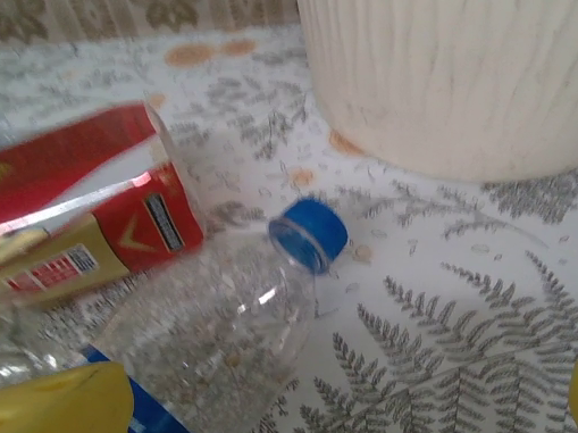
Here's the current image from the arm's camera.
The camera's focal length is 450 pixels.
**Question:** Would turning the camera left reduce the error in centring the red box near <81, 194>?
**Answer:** Yes

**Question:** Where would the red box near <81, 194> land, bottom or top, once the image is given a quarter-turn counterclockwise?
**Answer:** Bottom

